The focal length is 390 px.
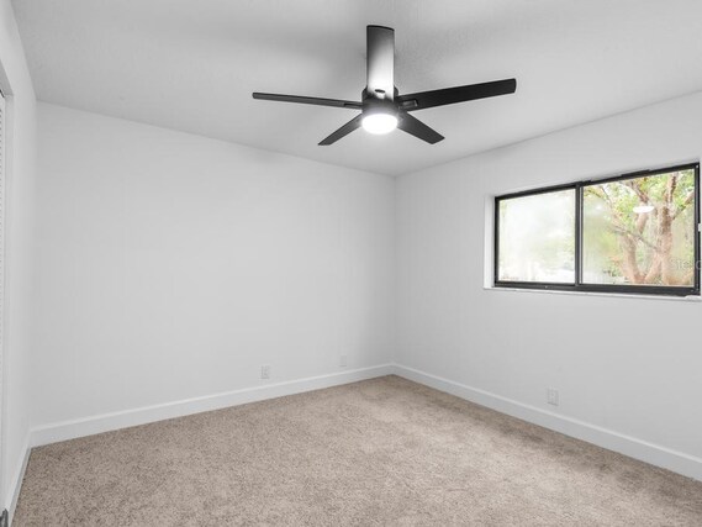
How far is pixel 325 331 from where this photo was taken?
4.19 metres

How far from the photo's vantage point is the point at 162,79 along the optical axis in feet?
7.92

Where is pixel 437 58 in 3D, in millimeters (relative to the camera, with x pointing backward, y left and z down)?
(-2146, -479, -1136)

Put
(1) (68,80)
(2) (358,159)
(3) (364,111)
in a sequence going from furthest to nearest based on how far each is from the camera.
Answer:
(2) (358,159) → (1) (68,80) → (3) (364,111)

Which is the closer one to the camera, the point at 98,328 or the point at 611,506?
the point at 611,506

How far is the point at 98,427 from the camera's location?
2883 millimetres

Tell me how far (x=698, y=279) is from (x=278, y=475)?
117 inches

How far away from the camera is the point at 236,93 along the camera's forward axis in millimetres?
2583

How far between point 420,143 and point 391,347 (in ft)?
8.05

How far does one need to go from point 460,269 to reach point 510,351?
3.03ft

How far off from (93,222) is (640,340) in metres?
4.06

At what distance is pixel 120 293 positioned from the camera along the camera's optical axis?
302 centimetres

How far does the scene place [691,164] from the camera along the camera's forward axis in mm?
2602

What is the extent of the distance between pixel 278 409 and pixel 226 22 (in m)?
2.95

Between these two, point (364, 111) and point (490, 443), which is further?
point (490, 443)

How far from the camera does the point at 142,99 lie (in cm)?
267

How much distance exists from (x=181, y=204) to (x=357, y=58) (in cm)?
198

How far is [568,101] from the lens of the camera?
264 cm

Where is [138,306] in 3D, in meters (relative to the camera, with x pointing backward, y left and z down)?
(-3.10, 1.72, 0.35)

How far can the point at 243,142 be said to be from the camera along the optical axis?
3.56 metres

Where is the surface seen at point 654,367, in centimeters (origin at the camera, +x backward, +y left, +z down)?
(-264, -206, 70)

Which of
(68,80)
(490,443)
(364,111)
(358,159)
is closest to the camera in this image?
(364,111)

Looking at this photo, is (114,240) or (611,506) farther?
(114,240)
